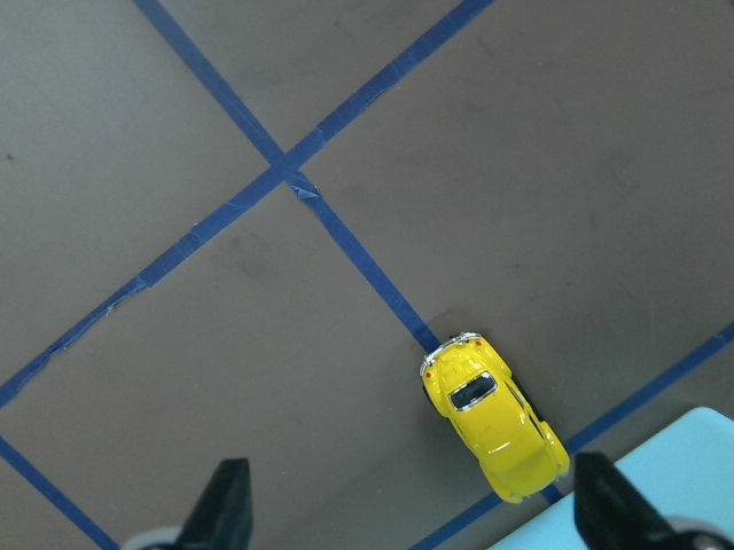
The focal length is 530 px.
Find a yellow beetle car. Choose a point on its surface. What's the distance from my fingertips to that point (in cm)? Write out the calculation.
Where the fingertips would meet: at (409, 470), depth ≈ 16.0 cm
Yellow beetle car: at (470, 386), depth ≈ 28.3 cm
Ahead = object depth - fingertip depth = 28.3 - 16.0 = 12.3 cm
Right of the fingertips ≈ 4.1 cm
Down from the fingertips ≈ 0.2 cm
Total distance = √(ahead² + right² + down²) = √(12.3² + 4.1² + 0.2²) = 13.0 cm
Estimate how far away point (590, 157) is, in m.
0.287
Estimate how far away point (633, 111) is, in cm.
28.2
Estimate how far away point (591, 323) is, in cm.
30.9
